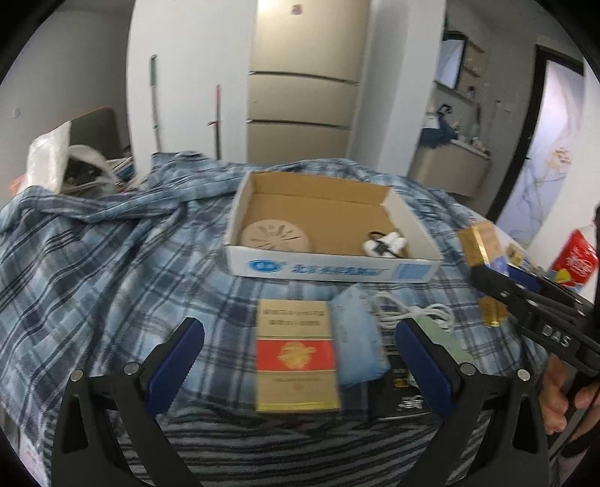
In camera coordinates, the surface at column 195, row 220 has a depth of 0.278 m.
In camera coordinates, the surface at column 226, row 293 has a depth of 0.218 m.
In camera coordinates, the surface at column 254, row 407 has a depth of 0.141 m.
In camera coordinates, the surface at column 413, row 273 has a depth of 0.242 m.
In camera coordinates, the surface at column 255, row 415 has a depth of 0.131 m.
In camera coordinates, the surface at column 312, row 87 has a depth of 0.879 m.
